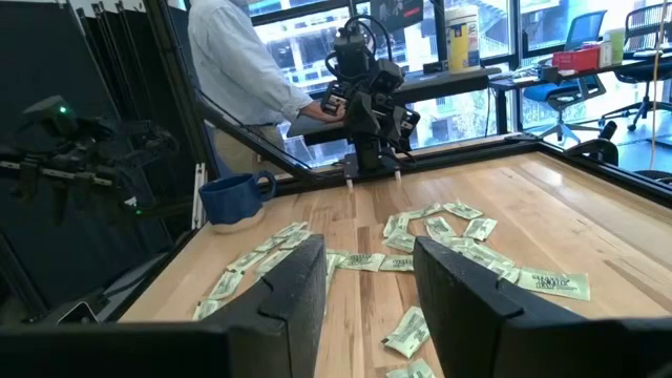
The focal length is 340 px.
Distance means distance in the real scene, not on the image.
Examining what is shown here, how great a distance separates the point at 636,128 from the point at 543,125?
0.766 meters

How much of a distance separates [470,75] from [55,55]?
1.591 metres

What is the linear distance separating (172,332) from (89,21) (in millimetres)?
1108

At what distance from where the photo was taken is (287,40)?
2.751 metres

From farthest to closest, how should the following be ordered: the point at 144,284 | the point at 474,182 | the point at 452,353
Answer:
the point at 474,182 > the point at 144,284 > the point at 452,353

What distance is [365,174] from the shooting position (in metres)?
0.756

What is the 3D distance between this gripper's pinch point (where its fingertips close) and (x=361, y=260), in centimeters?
36.3

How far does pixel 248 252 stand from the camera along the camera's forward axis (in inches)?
21.65

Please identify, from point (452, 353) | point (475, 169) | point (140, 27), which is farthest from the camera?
point (140, 27)

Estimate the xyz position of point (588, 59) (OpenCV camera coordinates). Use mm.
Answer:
(1758, -932, 2426)

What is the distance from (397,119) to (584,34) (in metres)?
3.024

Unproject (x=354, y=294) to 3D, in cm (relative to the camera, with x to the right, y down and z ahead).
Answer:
(1.4, 12.3, 40.0)

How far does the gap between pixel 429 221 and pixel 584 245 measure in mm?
200

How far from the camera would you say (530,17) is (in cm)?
269.7

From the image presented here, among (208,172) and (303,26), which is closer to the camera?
(208,172)

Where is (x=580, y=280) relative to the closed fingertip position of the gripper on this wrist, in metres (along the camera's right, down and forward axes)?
(0.234, 0.075, 0.240)

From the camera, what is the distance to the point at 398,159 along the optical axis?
31.94 inches

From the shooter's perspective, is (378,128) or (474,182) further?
(474,182)

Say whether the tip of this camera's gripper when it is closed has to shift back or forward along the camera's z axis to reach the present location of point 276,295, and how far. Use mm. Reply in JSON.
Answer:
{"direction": "back", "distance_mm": 41}

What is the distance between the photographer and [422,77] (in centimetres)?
137.5

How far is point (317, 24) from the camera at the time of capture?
2695 mm

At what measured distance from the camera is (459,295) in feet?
0.244

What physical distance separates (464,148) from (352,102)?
36.7 cm

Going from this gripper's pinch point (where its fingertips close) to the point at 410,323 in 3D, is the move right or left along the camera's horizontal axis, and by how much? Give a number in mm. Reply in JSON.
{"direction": "right", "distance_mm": 56}

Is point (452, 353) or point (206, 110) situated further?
point (206, 110)

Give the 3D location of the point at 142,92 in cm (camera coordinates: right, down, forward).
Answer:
(-50.0, -24.1, 84.6)

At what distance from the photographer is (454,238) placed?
18.47 inches
